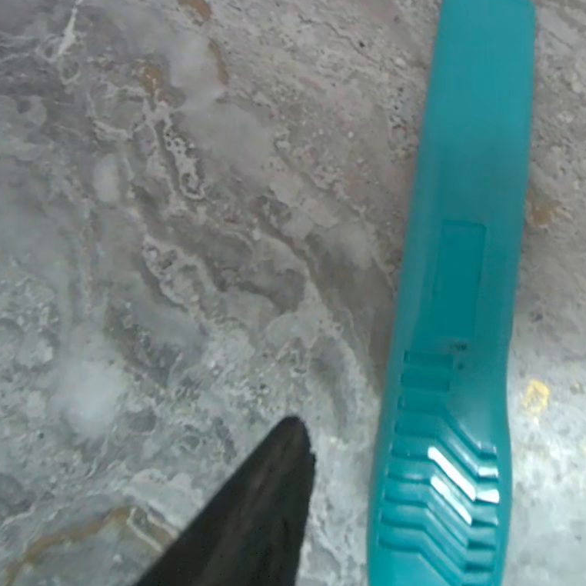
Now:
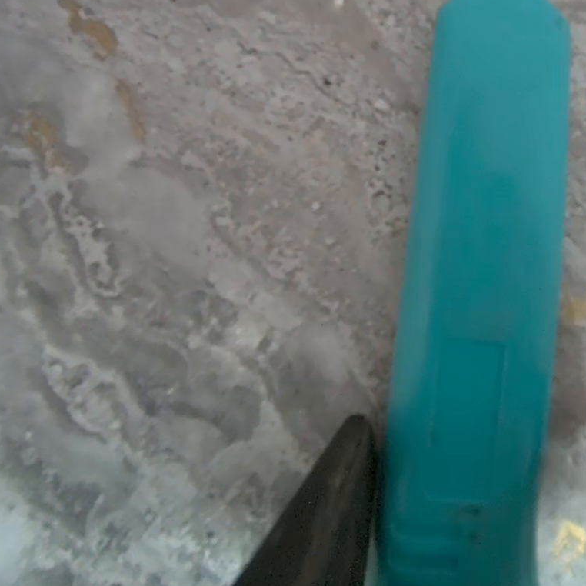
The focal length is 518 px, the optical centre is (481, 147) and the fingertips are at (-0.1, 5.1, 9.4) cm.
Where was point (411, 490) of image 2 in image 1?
[417, 330]
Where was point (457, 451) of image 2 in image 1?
[451, 303]
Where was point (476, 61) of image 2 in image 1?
[469, 31]
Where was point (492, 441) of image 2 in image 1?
[476, 296]
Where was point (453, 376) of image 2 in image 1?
[449, 248]
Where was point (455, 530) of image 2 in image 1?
[448, 360]
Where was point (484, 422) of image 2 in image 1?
[471, 282]
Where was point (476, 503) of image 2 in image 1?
[463, 341]
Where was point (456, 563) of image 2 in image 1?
[448, 385]
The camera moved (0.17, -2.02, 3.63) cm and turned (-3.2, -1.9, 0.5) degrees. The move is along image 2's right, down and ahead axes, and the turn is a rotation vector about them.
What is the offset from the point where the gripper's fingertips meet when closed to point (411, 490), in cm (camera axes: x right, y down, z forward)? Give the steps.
In image 1: (417, 330)
Lens distortion: small
Corrected for the turn = (417, 330) rotated by (3.2, 1.9, -0.5) degrees = (437, 298)
Disparity in y = 298 - 490 = -192 px
Pixels from centre = 298 - 147 = 151 px
Depth = (focal length * move down - pixels from centre * move ahead) / disparity = (518 * (-2.02) - 151 * 3.63) / (-192) = (-1046.36 - 548.13) / (-192) = -1594.49 / (-192) = 8.3 cm
Right of the camera: about -1.1 cm
Down from the camera: about 5.2 cm
From the fingertips = (right, down, depth) - fingertips = (-1.1, 5.2, 8.3) - (-0.1, 5.1, 9.4) = (-1.0, 0.1, -1.1) cm
Would the fingertips close on that exact spot? yes
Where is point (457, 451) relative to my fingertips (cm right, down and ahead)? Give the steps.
In image 1: (451, 303)
Lens distortion: small
Corrected for the turn = (451, 303) rotated by (3.2, 1.9, -0.5) degrees = (470, 272)
Disparity in y = 272 - 451 = -179 px
Pixels from centre = 272 - 147 = 125 px
Depth = (focal length * move down - pixels from centre * move ahead) / disparity = (518 * (-2.02) - 125 * 3.63) / (-179) = (-1046.36 - 453.75) / (-179) = -1500.11 / (-179) = 8.4 cm
Right of the camera: about -0.4 cm
Down from the camera: about 4.6 cm
From the fingertips = (right, down, depth) - fingertips = (-0.4, 4.6, 8.4) - (-0.1, 5.1, 9.4) = (-0.3, -0.5, -1.0) cm
Would the fingertips close on that exact spot? yes
